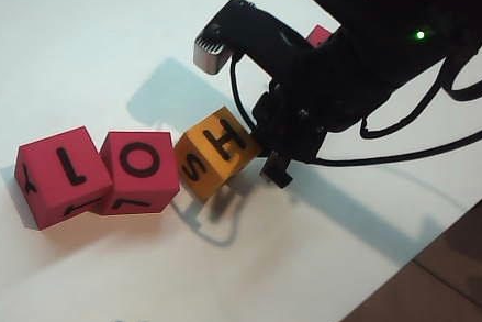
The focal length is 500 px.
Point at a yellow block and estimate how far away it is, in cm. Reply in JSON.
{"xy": [216, 147], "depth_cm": 38.5}
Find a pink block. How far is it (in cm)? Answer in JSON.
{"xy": [63, 178], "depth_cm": 33.8}
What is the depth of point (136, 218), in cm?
40.8
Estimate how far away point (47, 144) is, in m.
0.343
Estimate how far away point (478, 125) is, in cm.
60.6
